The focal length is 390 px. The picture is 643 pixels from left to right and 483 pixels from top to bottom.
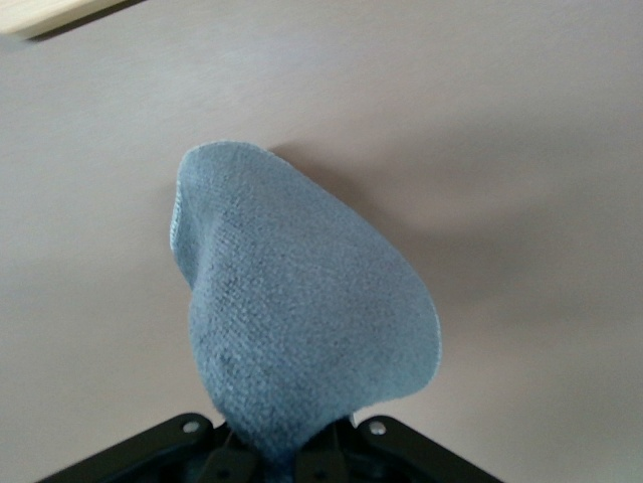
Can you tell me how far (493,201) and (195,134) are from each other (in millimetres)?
189

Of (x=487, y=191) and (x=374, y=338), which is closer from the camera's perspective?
(x=374, y=338)

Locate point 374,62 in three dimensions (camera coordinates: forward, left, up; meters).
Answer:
(0.221, -0.029, 0.103)

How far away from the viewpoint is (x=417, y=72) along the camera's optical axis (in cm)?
22.2

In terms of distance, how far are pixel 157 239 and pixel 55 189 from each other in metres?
0.070

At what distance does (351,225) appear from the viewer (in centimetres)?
14.0

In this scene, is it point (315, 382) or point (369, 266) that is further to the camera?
point (369, 266)

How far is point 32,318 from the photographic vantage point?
0.274m

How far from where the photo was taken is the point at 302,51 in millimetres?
220

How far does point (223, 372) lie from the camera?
10.3 centimetres

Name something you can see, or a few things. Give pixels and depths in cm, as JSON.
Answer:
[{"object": "cloth", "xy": [302, 303], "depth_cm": 11.5}]

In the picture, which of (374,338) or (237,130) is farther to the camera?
(237,130)

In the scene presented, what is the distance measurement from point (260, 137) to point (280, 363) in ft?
0.542

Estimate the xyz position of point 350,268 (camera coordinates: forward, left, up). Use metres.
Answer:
(0.126, -0.008, -0.008)

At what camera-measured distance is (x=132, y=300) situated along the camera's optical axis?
269 millimetres

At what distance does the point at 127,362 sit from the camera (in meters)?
0.284

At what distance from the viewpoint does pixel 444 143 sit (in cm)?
23.3

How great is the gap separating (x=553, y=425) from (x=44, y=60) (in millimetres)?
422
